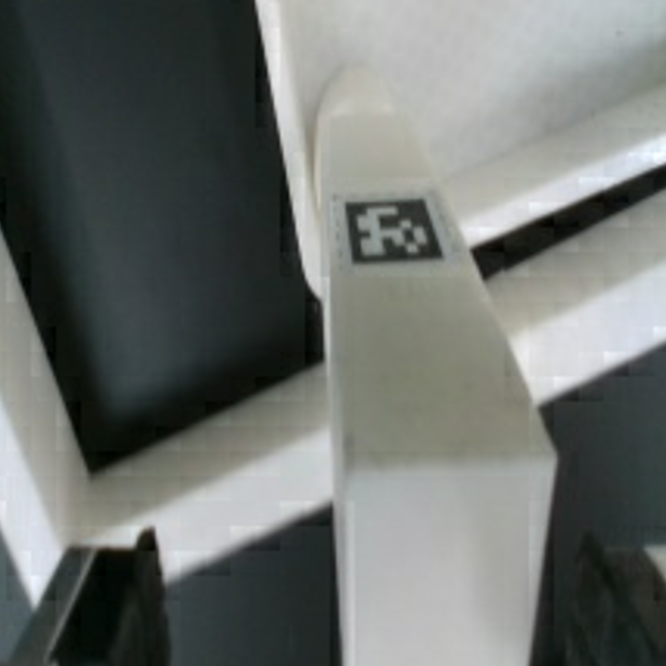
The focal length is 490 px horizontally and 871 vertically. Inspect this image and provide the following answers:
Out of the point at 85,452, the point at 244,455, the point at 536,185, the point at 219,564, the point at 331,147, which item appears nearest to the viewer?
the point at 331,147

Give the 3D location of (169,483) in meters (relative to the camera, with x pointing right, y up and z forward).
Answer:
(-0.072, -0.037, 0.218)

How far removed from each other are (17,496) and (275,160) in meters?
0.133

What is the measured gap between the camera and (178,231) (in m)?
0.209

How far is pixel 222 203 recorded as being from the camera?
206 mm

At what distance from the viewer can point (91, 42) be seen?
18.7 cm

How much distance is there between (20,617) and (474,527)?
0.904 feet

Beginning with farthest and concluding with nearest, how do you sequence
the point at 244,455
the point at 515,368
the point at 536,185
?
the point at 244,455, the point at 536,185, the point at 515,368

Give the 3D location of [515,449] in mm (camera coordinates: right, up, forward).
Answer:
(26, -10, 72)

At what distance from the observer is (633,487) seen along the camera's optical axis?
9.99 inches

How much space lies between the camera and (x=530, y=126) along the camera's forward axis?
198 mm

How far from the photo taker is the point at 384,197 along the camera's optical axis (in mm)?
124

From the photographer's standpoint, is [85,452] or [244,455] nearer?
[244,455]

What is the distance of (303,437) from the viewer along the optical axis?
0.204 meters

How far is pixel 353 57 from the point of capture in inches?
7.41

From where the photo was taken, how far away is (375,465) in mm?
70

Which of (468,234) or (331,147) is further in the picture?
(468,234)

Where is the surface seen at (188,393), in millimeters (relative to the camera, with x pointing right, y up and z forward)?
(-68, -16, 231)

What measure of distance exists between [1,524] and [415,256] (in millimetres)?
195

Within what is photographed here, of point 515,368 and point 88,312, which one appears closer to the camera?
point 515,368

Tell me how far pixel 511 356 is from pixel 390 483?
0.093 ft

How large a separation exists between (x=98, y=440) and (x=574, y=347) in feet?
0.698

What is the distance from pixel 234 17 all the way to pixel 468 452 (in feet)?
0.491
